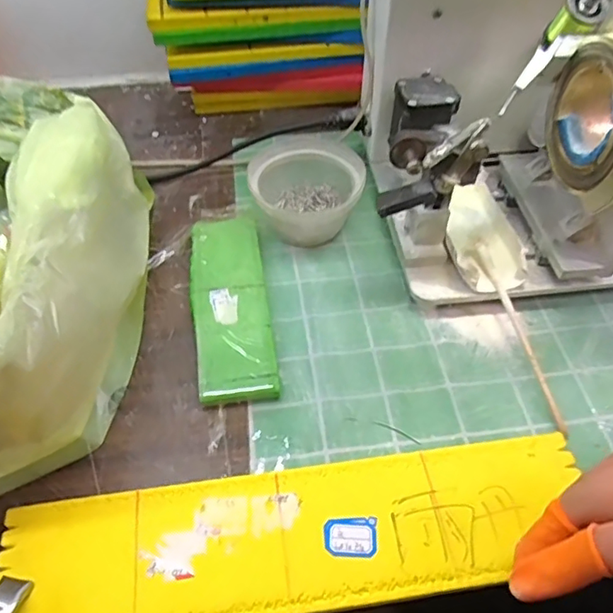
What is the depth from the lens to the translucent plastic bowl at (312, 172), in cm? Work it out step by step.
Edge pixels: (247, 179), (366, 179)
Actual size across the view ≈ 10.7 cm
Apparent size = 366 − 247 = 119 px
Focal length ≈ 550 px
Distance from the camera = focal length × actual size / apparent size = 550 × 10.7 / 119 = 49.5 cm
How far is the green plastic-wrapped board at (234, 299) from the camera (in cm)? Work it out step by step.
Edge pixels: (219, 220), (241, 401)
Actual size across the view ≈ 14.6 cm
Apparent size = √((241 − 219)² + (401 − 220)²) = 182 px
Distance from the camera = focal length × actual size / apparent size = 550 × 14.6 / 182 = 44.1 cm
